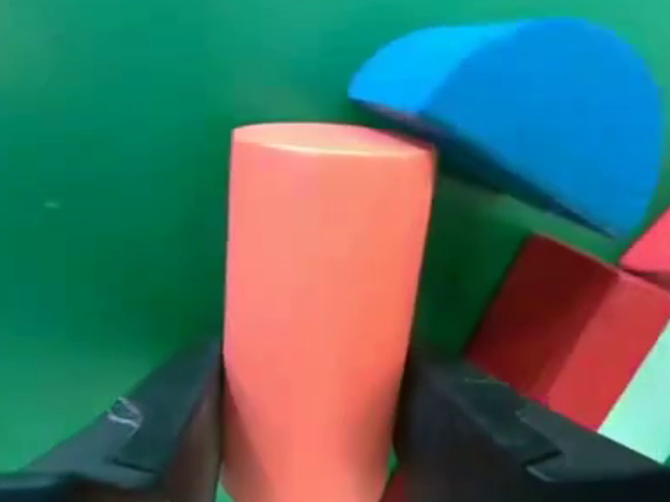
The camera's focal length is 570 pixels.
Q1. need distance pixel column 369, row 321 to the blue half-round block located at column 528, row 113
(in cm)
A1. 3.4

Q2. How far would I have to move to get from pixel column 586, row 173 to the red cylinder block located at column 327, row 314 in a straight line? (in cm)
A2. 3.8

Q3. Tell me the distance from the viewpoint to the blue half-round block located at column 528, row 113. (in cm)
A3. 7.4

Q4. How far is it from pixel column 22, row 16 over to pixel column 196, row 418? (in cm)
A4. 5.9

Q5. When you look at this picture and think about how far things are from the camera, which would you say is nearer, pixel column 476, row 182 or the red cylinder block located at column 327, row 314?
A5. red cylinder block located at column 327, row 314

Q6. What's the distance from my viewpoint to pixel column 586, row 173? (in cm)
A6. 7.9

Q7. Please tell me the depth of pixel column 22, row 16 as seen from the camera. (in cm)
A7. 7.3

